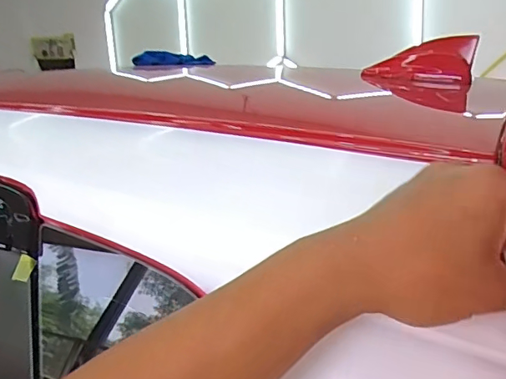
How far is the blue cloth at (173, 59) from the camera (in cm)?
124.4
